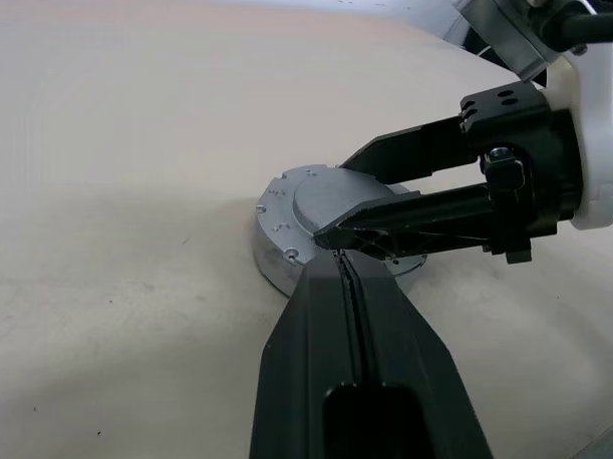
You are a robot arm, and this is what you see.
depth reading for the lid at (306, 213): 18.9 cm
farthest of the surface at (253, 306) and the surface at (600, 222): the surface at (253, 306)
the surface at (487, 319)/the surface at (575, 135) closer to camera: the surface at (575, 135)
the lid at (306, 213) distance from the surface at (600, 351): 18.0 cm
the surface at (104, 337) z-depth: 16.0 cm
farther target (the surface at (600, 351), the surface at (106, 343)): the surface at (600, 351)
